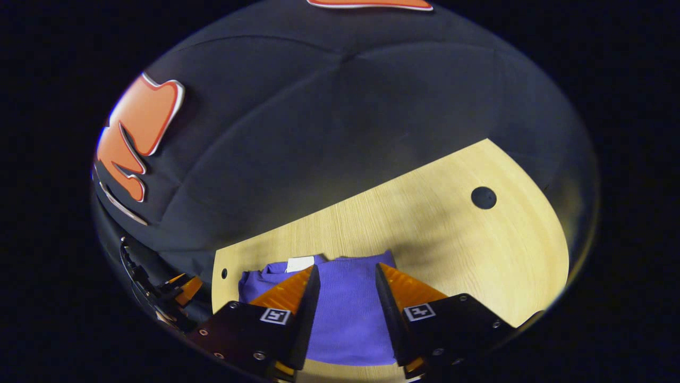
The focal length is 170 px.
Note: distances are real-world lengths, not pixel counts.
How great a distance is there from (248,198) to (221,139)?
16.4cm

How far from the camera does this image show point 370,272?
27.0 centimetres

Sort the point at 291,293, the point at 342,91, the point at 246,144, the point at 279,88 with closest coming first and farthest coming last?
the point at 291,293 → the point at 279,88 → the point at 342,91 → the point at 246,144

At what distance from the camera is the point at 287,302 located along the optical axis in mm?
83

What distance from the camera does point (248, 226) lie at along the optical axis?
424mm

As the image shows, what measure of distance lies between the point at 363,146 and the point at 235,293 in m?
0.59

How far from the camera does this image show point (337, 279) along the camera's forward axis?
28.7 cm

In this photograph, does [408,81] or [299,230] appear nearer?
[408,81]

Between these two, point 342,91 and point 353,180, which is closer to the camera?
point 342,91

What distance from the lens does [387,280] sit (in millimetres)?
109

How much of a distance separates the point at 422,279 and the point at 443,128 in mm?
299

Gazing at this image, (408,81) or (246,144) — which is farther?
(246,144)

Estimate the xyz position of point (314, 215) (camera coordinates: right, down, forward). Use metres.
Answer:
(-0.068, 0.058, 0.440)

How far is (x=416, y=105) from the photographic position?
19.4cm

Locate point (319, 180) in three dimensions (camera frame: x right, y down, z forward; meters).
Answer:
(-0.040, -0.034, 0.312)

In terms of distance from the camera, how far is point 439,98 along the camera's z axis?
0.597ft

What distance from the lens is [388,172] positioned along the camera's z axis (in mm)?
343

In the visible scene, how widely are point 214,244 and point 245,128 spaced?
1.873 ft

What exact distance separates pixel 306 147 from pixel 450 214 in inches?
11.07

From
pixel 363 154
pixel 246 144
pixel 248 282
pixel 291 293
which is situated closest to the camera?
pixel 291 293

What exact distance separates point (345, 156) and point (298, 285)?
223 mm

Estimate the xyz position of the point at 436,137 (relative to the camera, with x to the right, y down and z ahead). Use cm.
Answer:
(18.0, -12.5, 26.6)

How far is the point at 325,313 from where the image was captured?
0.826 ft
